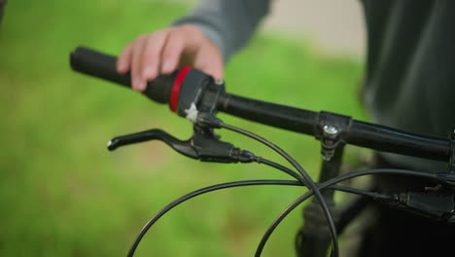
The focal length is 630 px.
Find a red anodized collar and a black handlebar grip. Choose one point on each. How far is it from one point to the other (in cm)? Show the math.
Red anodized collar: pixel (177, 88), depth ≈ 62.8 cm
Black handlebar grip: pixel (111, 74), depth ≈ 67.3 cm
Difference across the image ≈ 7.6 cm
Depth difference = 67.3 − 62.8 = 4.5 cm
Total distance = √(difference across the image² + depth difference²) = √(7.6² + 4.5²) = 8.8 cm
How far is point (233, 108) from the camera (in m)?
0.622
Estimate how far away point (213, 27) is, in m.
0.830
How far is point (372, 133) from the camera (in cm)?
57.8
